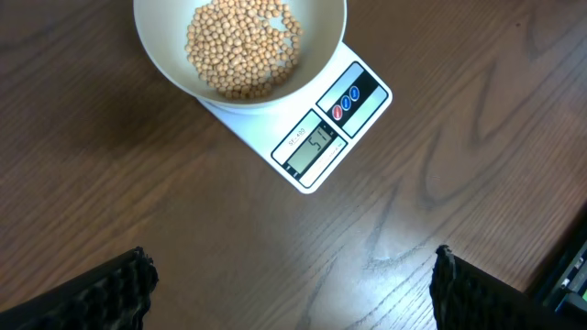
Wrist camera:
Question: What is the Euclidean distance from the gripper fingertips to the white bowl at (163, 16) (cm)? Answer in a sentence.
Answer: The white bowl at (163, 16) sits 25.2 cm from the gripper's fingertips.

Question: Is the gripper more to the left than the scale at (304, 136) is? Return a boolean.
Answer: True

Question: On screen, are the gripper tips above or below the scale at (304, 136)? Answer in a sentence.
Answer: In the photo, the gripper tips are below the scale at (304, 136).

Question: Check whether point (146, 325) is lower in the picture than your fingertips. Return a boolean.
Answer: True.

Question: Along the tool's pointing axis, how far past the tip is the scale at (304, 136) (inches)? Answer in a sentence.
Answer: The approach depth from the fingertips to the scale at (304, 136) is about 8.9 in.

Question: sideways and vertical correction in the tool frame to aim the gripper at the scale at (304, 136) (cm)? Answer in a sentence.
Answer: The gripper should go 1.0 cm to the right and 3.8 cm down.

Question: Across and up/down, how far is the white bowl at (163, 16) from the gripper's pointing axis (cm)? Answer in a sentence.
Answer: It's 11.3 cm to the left and 7.5 cm up in the gripper's frame.

